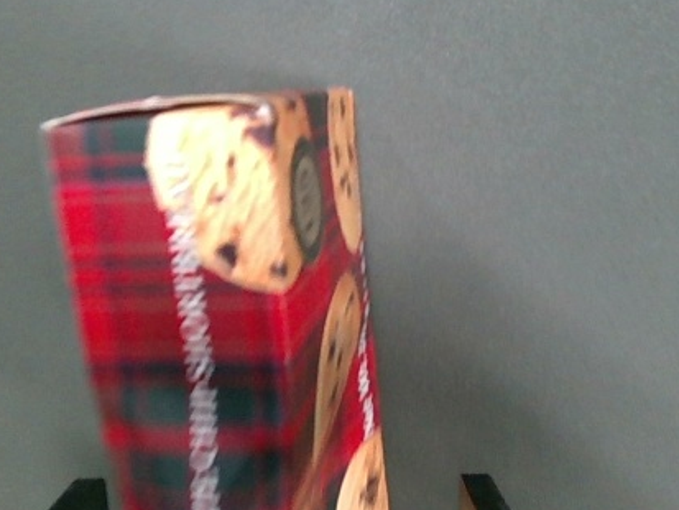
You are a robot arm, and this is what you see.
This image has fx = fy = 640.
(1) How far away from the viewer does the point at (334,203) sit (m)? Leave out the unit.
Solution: 0.148
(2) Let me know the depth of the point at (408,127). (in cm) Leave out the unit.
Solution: 17.9
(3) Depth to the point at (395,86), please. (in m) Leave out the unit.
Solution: 0.177
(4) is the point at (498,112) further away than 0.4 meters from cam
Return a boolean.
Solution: False
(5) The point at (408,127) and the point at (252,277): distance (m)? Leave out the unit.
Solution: 0.090
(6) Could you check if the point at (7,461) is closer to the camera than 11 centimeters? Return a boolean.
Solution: False
